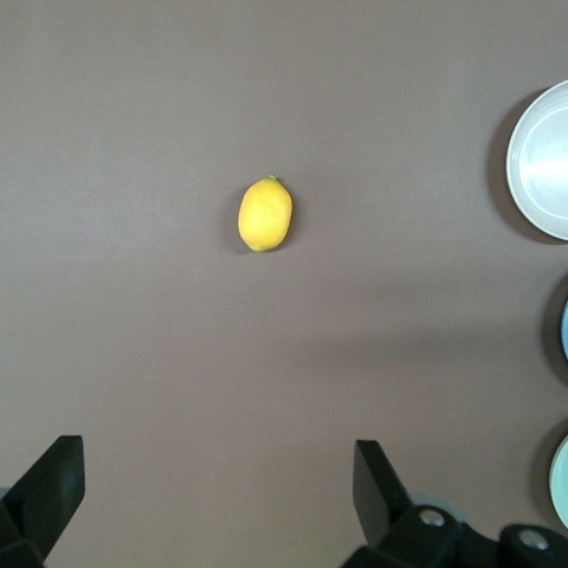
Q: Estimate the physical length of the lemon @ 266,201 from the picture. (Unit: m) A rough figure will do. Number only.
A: 0.09
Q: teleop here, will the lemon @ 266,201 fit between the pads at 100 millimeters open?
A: yes
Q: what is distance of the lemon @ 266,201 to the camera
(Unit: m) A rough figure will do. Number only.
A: 0.52
